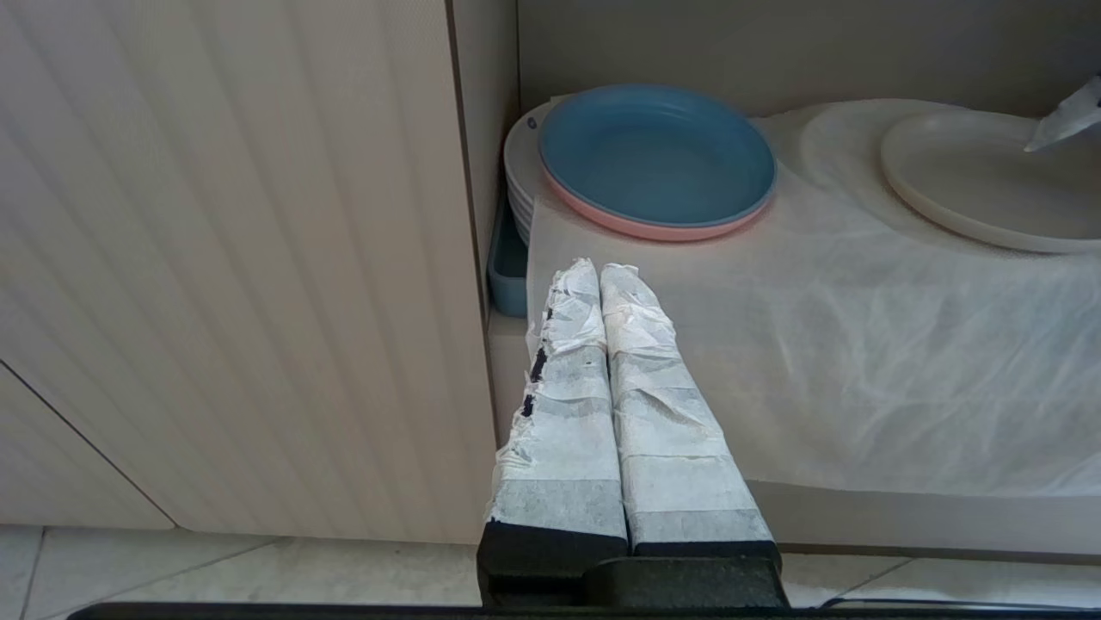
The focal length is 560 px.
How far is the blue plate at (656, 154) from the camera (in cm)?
44.1
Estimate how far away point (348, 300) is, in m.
0.370
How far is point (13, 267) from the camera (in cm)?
36.6
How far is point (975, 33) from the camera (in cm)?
57.5
